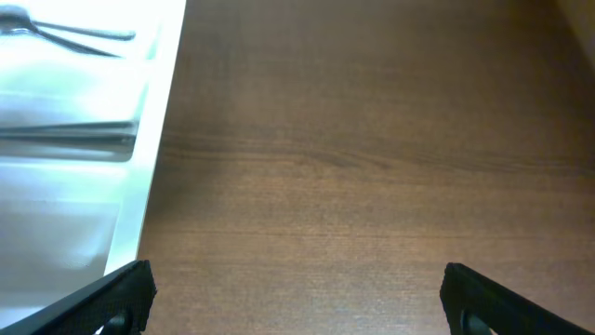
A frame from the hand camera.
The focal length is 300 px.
Give the horizontal offset in the image from the fingertips to the spoon located at [17, 24]. Use cm. No need to be exact. Answer: left: 28 cm
Along the approach axis, how far is the spoon located at [17, 24] ahead of the jaws? Use cm. No need to be exact. Answer: 26 cm
Report the spoon located at [17, 24]'s offset above or below the gripper's aim line in the tool frame. Use cm. No need to be exact. Answer: up: 8 cm
